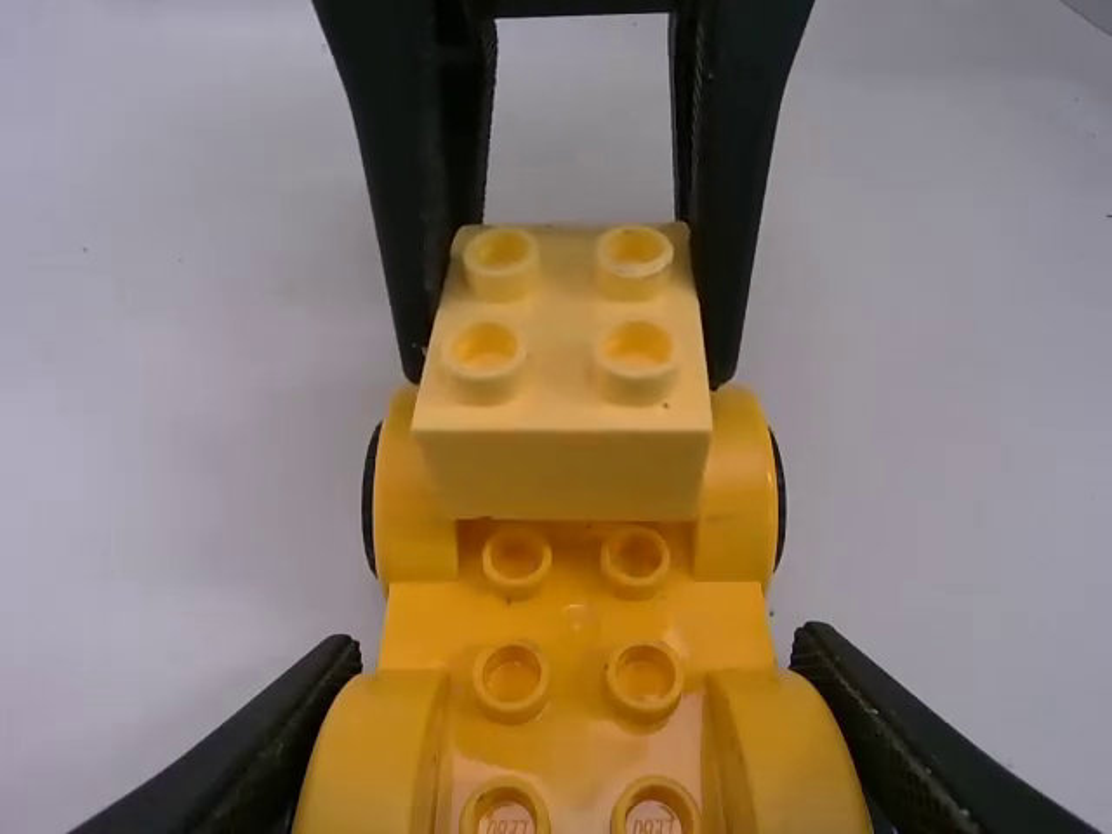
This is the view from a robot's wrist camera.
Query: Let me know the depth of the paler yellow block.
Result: 7.6 cm.
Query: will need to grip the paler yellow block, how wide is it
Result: 3.1 cm.
